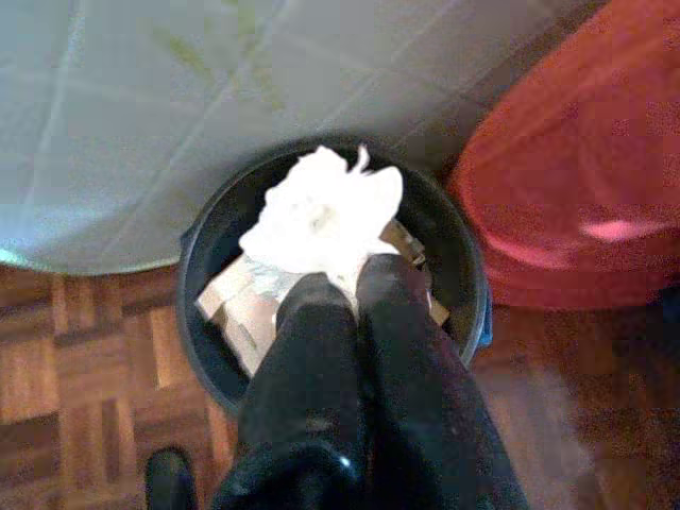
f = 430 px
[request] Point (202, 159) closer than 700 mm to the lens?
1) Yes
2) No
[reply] 1) Yes
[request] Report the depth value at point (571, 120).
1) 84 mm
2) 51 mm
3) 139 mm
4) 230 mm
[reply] 4) 230 mm
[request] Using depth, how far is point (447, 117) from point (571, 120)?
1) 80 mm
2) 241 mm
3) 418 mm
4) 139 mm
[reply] 2) 241 mm
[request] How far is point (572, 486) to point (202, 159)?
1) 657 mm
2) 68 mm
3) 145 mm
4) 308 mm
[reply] 1) 657 mm
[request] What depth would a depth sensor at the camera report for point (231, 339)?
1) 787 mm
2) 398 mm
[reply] 2) 398 mm
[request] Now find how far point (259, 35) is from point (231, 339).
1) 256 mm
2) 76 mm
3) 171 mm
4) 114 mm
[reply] 1) 256 mm
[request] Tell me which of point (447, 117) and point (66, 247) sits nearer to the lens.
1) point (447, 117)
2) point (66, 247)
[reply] 1) point (447, 117)
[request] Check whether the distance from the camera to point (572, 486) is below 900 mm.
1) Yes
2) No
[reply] 1) Yes
